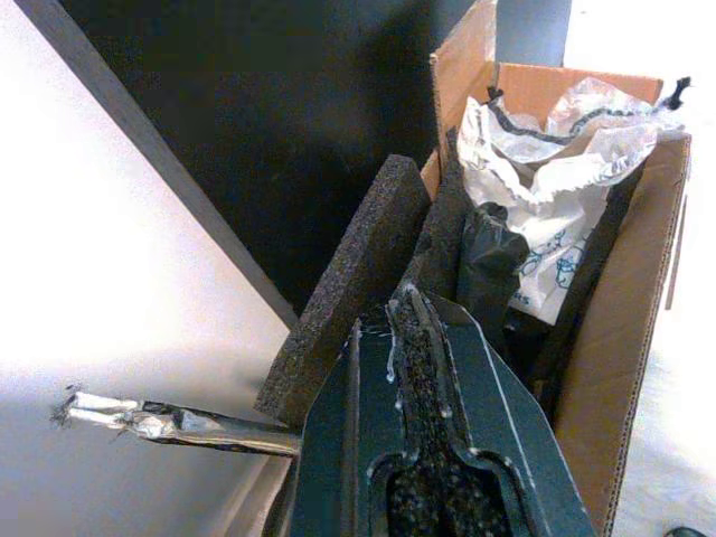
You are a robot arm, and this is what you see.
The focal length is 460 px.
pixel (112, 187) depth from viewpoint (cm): 36.3
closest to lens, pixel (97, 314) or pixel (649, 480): pixel (97, 314)
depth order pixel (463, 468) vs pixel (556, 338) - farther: pixel (556, 338)
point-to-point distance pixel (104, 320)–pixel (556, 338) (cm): 45.8
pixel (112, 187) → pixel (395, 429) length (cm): 37.2
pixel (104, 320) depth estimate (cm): 39.6
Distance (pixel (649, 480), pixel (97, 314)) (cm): 69.8
